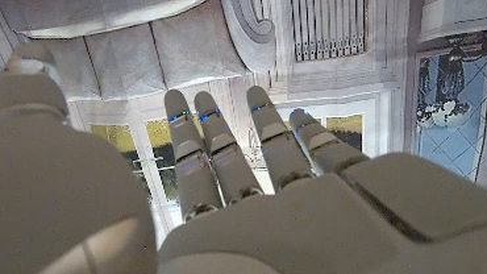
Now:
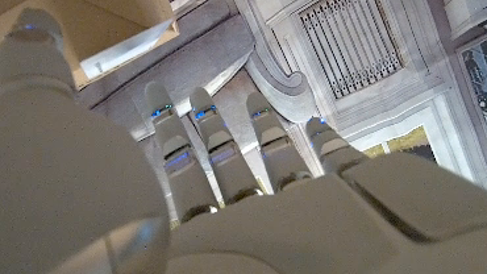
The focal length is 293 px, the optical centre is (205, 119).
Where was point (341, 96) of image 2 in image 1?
[301, 60]
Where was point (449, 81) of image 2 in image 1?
[400, 81]
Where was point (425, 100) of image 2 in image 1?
[373, 92]
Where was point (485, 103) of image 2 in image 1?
[421, 113]
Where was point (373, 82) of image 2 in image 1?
[333, 56]
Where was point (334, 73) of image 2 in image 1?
[302, 34]
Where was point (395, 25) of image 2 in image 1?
[373, 7]
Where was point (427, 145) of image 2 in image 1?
[359, 133]
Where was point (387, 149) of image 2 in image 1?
[324, 125]
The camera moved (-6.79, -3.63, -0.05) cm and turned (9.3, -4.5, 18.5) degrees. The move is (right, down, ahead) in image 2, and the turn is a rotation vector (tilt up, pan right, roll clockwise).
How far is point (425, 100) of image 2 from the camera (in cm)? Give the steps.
Match in image 1: (373, 92)
Lens distortion: small
Without the rotation = (373, 92) rotated by (-9.3, 4.5, -18.5) degrees = (391, 81)
Parallax in x = 391 − 425 = -34 px
Pixels from centre = 391 − 205 = 186 px
Depth = (focal length × move right − pixels from centre × move ahead) / parallax = (293 × (-6.79) − 186 × (-0.05)) / (-34) = (-1989.47 − (-9.3)) / (-34) = -1980.17 / (-34) = 58.2 cm
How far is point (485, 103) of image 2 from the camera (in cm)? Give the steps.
Match in image 1: (421, 113)
Lens distortion: small
Without the rotation = (421, 113) rotated by (-9.3, 4.5, -18.5) degrees = (450, 85)
Parallax in x = 450 − 485 = -35 px
Pixels from centre = 450 − 205 = 245 px
Depth = (focal length × move right − pixels from centre × move ahead) / parallax = (293 × (-6.79) − 245 × (-0.05)) / (-35) = (-1989.47 − (-12.25)) / (-35) = -1977.22 / (-35) = 56.5 cm
